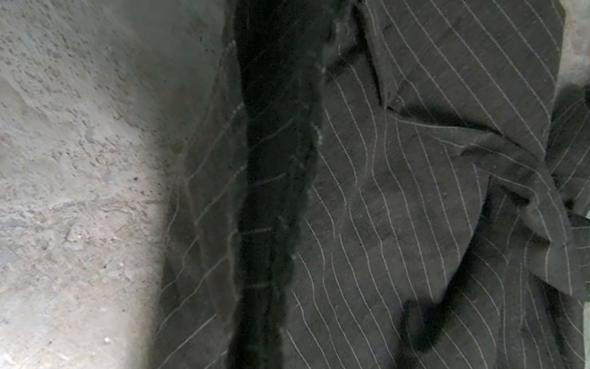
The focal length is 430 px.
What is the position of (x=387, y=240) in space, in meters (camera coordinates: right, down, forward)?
(0.054, 0.031, 0.257)

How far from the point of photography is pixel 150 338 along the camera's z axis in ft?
0.637

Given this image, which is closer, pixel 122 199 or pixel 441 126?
pixel 122 199

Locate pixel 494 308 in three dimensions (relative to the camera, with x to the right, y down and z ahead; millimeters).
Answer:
(141, 83, 308)

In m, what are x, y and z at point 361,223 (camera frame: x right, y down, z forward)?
(0.037, 0.021, 0.244)

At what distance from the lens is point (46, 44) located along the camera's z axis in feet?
0.499

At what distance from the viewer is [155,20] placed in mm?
172

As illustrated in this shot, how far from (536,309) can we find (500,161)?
17.8 centimetres

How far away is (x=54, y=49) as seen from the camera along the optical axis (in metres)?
0.154

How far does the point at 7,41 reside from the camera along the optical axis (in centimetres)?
14.5

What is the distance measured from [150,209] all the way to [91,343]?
0.192 ft

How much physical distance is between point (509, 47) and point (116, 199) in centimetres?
22.8

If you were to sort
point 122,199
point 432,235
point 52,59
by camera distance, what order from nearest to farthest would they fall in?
point 52,59
point 122,199
point 432,235

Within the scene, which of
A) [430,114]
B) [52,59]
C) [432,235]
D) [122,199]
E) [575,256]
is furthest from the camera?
[575,256]

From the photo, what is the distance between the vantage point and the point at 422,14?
0.232 metres

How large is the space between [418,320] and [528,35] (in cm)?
17.7

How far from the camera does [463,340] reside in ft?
0.962

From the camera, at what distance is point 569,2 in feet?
1.150

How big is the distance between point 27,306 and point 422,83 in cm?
21.5

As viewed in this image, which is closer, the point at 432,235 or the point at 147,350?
the point at 147,350

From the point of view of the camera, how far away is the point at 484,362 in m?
0.307

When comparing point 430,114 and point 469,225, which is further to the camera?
point 469,225

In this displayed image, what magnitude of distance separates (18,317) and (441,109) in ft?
0.749
